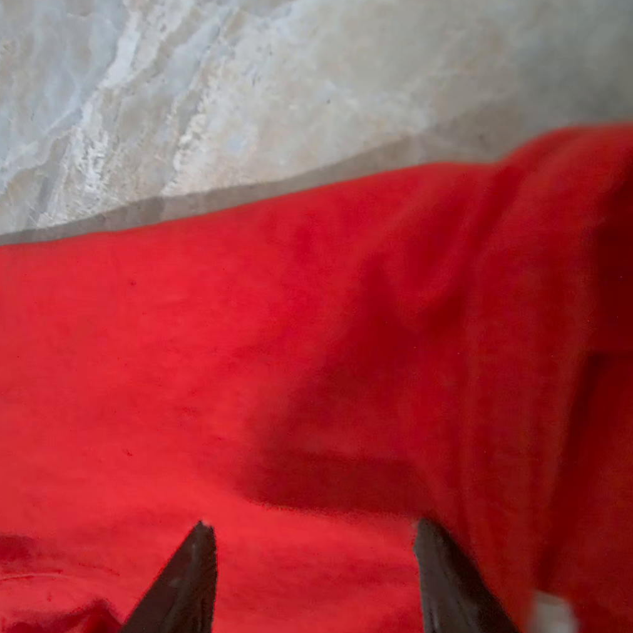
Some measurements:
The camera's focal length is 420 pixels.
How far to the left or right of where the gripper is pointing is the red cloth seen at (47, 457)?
4.0 inches to the left

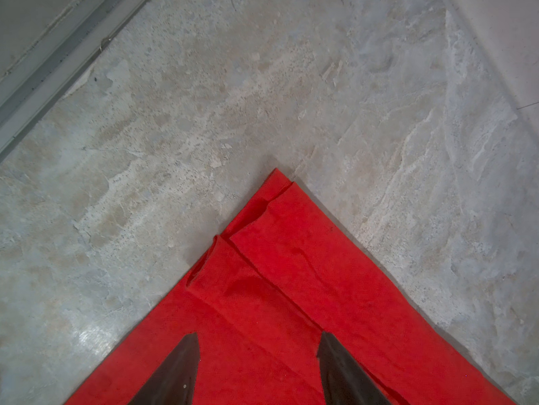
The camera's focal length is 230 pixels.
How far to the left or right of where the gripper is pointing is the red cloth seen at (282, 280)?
0.8 inches to the right

